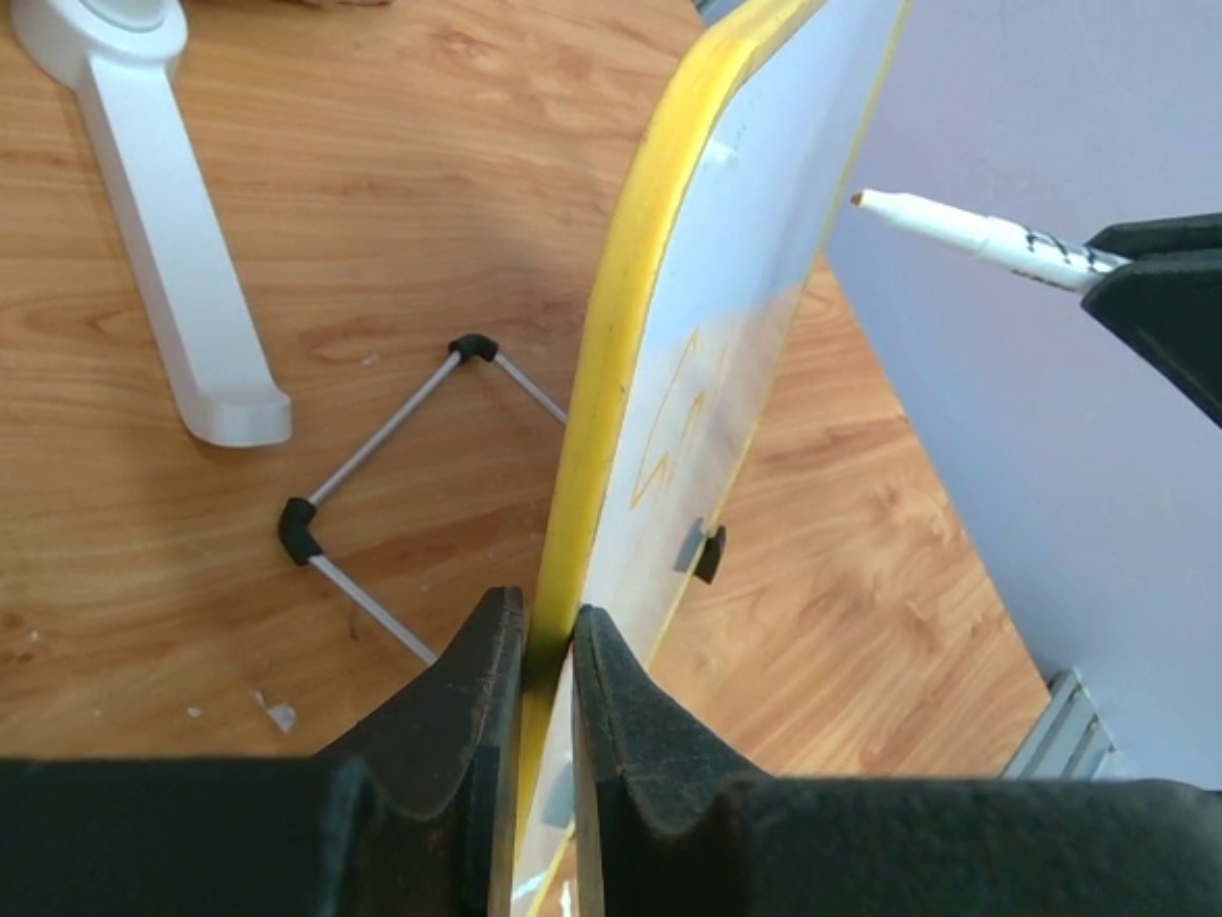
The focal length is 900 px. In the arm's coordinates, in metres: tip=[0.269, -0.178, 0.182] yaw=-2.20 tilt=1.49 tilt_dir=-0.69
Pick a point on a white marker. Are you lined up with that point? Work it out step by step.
White marker: at (1063, 264)
Going straight down, the gripper lands at: (546, 618)
Offset right in the image ~ 0.087 m
Offset up in the image ~ 0.088 m
Image right, in the arm's axes = (cos(yaw), sin(yaw)) = (cos(-2.20), sin(-2.20)) = (-0.589, -0.808)
Image up, in the arm's axes = (-sin(yaw), cos(yaw)) = (0.808, -0.589)
Move = offset right * image right + offset up * image up = 0.087 * (-0.589, -0.808) + 0.088 * (0.808, -0.589) = (0.020, -0.122) m
Target = tip + move = (0.269, -0.178) + (0.020, -0.122) = (0.289, -0.300) m
Distance to move = sqrt(0.020**2 + (-0.122)**2) = 0.124 m
Lined up (within 0.02 m)? 0.124 >= 0.02, so no
